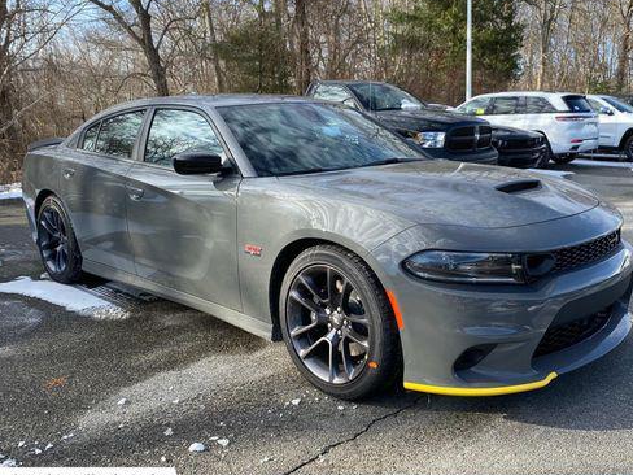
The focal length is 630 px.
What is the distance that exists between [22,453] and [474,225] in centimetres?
217

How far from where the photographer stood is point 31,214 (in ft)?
17.9

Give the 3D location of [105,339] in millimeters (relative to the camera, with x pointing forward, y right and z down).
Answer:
(3980, -1297, 625)

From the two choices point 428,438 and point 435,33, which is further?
point 435,33

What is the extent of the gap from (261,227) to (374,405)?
3.44 feet

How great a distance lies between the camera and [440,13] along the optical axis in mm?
24547

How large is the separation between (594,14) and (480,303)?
1712 inches

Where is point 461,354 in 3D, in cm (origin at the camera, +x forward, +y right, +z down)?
(264, 61, 49)

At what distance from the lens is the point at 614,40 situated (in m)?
40.5

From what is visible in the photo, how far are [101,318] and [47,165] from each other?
5.03 ft

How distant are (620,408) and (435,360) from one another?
942mm

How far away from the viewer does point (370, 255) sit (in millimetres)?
2796

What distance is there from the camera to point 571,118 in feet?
41.2

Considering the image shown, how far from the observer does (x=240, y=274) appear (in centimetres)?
342

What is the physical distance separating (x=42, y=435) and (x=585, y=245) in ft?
8.56

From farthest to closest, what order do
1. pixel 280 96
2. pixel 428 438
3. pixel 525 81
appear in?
pixel 525 81
pixel 280 96
pixel 428 438

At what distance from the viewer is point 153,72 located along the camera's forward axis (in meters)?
20.7

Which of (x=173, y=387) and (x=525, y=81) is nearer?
(x=173, y=387)

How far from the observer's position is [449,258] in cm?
266

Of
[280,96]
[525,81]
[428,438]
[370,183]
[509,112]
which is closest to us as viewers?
[428,438]

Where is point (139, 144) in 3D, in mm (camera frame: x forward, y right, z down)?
(4232, -1178, -620)

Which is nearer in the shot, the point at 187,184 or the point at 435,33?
the point at 187,184

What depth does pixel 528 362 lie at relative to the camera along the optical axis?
2.66 m
